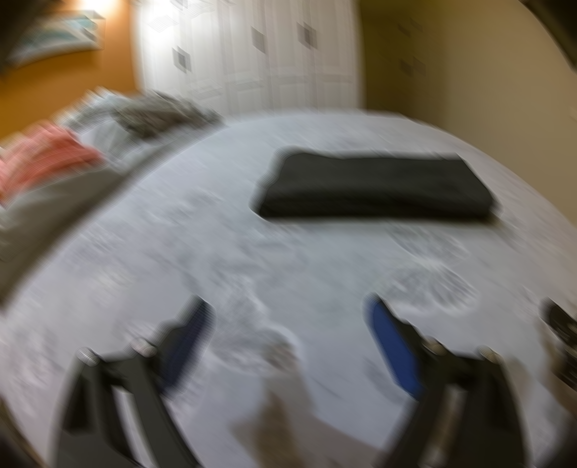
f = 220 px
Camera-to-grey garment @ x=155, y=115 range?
0.864 m.
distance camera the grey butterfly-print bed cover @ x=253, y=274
0.196 m.
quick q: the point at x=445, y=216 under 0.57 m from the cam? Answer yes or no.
Yes.
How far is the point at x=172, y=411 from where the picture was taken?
0.098 m.
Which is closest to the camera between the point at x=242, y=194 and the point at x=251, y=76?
The point at x=242, y=194.
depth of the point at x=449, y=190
0.231 m.
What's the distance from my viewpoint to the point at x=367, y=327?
0.144 m.
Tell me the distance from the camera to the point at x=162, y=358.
0.063 m.
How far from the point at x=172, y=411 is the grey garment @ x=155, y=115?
1.245 m.
